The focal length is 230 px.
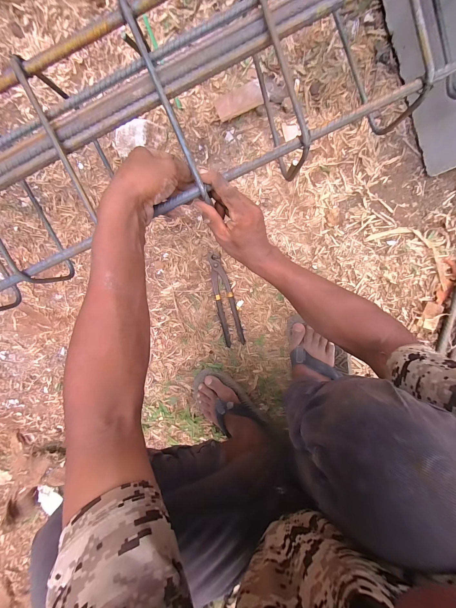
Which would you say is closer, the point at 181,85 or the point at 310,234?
the point at 181,85

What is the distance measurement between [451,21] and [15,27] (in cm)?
81.0

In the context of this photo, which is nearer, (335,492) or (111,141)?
(335,492)

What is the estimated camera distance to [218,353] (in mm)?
567

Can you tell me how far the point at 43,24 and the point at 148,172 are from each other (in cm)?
58.6

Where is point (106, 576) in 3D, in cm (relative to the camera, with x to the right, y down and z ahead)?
(-7.9, 17.8, 15.1)

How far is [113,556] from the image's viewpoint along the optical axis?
0.513ft

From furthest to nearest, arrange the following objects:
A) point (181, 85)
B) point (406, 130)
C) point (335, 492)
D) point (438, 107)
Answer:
1. point (406, 130)
2. point (438, 107)
3. point (181, 85)
4. point (335, 492)

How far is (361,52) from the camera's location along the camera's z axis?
0.464 m

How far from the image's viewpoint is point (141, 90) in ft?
0.936

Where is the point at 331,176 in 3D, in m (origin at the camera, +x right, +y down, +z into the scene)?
(0.223, -0.276, 0.500)

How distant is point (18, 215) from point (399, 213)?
0.849 metres

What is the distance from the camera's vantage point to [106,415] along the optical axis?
21.4cm

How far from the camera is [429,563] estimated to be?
0.137 meters

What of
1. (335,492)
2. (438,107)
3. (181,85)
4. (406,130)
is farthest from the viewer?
(406,130)

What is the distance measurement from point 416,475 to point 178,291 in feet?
1.597

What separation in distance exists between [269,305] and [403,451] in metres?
0.400

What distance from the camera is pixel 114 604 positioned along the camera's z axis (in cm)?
14.1

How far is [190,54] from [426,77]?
11.10 inches

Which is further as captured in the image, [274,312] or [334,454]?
[274,312]

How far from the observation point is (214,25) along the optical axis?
0.276m

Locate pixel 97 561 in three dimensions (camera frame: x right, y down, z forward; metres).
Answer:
(-0.087, 0.171, 0.154)

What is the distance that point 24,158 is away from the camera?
0.987 ft
